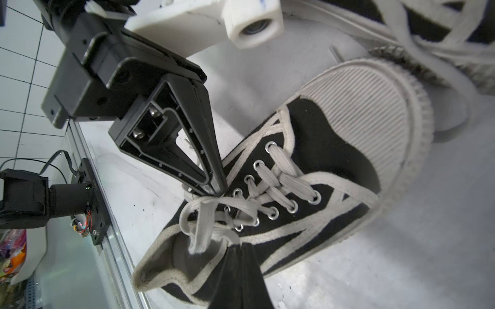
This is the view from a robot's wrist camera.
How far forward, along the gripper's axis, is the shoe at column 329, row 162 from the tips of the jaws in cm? 3.5 centimetres
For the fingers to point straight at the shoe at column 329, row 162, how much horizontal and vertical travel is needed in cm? 5.6 centimetres right / 3.4 centimetres up
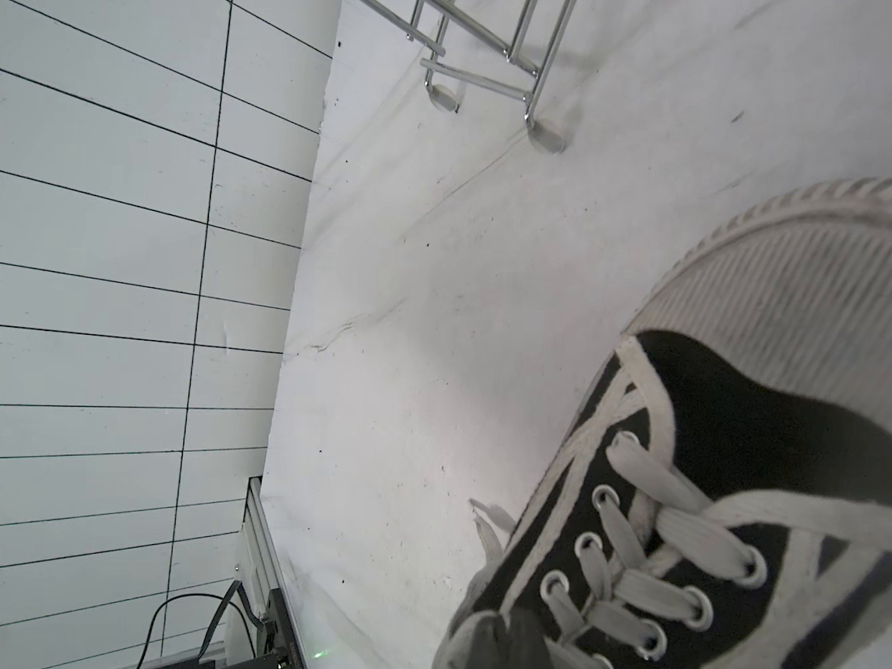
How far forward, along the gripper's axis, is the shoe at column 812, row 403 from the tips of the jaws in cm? 2.2 centimetres
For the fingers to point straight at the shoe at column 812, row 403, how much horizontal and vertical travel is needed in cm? 6.6 centimetres right / 4.2 centimetres up
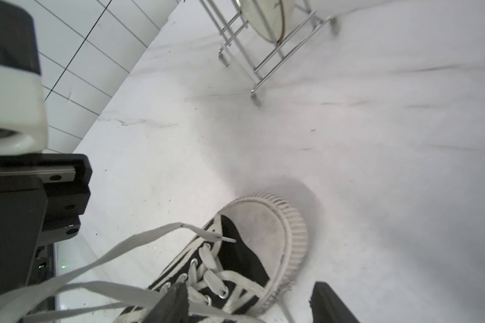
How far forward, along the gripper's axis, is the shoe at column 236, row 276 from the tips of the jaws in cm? 5.7 centimetres
